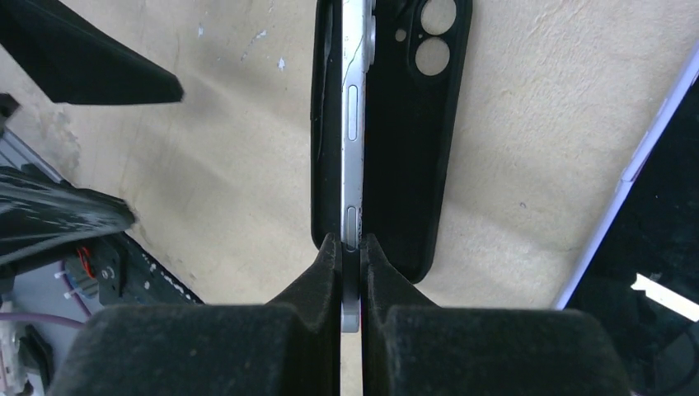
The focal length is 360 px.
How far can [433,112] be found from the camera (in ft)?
0.556

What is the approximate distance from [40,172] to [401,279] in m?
0.505

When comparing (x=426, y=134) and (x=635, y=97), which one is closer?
(x=635, y=97)

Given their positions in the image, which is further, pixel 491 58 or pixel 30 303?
pixel 30 303

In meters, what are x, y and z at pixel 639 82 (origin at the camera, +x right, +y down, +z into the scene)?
(0.105, -0.045, 0.131)

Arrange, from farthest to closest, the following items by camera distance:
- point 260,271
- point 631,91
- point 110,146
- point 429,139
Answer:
point 110,146 > point 260,271 > point 429,139 > point 631,91

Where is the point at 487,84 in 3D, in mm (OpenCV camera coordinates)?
(58, -52, 157)

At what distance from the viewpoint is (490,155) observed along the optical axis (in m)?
0.165

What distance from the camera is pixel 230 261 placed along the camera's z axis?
289 mm

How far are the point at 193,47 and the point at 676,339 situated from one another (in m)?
0.301

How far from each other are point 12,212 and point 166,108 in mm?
162

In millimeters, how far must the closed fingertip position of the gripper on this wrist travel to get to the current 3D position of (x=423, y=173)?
56

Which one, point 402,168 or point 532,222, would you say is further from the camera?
point 402,168

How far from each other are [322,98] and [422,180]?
70 mm

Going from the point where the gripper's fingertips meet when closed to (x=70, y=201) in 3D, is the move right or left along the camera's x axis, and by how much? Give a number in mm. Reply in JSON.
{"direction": "left", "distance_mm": 105}

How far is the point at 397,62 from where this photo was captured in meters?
0.171

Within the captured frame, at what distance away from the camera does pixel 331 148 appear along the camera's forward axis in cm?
20.3

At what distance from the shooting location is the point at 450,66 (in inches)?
6.30

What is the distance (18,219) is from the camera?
133 millimetres

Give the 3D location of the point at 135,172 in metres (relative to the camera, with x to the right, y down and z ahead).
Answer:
(-0.200, -0.029, 0.322)

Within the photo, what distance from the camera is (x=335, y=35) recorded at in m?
0.181

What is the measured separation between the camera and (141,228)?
0.347 metres

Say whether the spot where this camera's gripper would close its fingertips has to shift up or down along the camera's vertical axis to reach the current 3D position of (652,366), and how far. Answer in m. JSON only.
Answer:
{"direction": "down", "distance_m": 0.052}

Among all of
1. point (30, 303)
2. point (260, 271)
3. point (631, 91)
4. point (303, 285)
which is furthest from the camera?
point (30, 303)

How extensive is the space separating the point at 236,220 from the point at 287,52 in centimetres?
12.9

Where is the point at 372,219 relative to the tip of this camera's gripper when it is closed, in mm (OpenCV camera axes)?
(11, -7, 54)

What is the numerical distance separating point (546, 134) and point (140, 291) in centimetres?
40.2
